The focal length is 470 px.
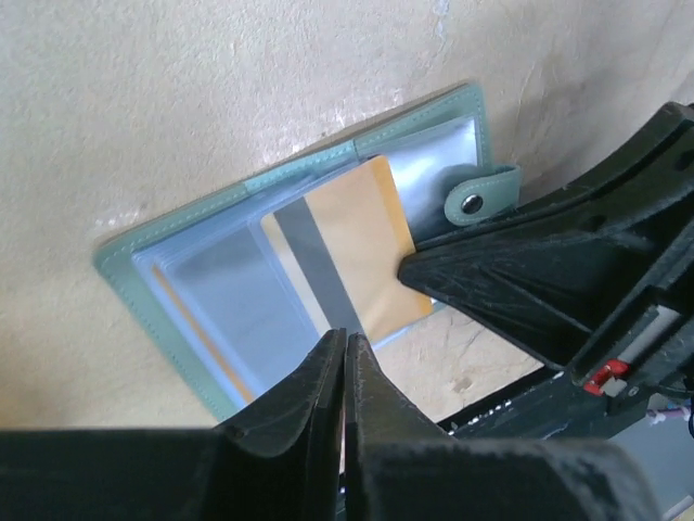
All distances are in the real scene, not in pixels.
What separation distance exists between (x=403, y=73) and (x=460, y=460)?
166mm

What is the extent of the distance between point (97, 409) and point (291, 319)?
89mm

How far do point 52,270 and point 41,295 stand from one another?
11mm

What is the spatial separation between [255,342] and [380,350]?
69mm

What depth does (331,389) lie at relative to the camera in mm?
95

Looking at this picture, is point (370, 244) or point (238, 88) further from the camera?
point (370, 244)

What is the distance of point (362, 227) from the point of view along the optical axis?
0.191m

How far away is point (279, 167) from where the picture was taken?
0.175m

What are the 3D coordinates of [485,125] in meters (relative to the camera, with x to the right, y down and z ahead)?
(0.060, -0.058, 0.198)

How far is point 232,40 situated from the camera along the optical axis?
0.149 meters

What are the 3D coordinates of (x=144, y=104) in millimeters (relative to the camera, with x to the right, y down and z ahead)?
(-63, -49, 149)

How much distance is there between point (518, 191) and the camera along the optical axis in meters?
0.204

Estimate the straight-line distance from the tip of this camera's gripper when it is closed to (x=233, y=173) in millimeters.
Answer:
73

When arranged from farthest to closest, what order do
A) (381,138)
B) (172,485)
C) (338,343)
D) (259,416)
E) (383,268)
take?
1. (383,268)
2. (381,138)
3. (338,343)
4. (259,416)
5. (172,485)

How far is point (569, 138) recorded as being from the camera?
219mm

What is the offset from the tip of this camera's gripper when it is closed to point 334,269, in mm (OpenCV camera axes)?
(-5, -22, 49)

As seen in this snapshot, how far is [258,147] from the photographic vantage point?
0.553 feet

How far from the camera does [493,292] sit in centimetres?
19.3

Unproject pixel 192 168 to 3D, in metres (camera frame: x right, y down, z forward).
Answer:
(-0.053, -0.032, 0.164)

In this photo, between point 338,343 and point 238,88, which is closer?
point 338,343

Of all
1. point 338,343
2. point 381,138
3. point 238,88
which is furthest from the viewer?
point 381,138

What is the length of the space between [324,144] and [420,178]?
0.144ft

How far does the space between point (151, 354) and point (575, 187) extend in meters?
0.185

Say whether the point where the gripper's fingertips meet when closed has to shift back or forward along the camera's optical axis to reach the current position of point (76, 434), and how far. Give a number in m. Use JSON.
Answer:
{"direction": "back", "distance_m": 0.115}

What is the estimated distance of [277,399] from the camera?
0.089 meters

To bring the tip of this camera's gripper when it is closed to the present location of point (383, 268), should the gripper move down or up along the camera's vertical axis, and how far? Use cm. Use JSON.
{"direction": "up", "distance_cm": 2.2}

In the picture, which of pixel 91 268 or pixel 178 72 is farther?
pixel 91 268
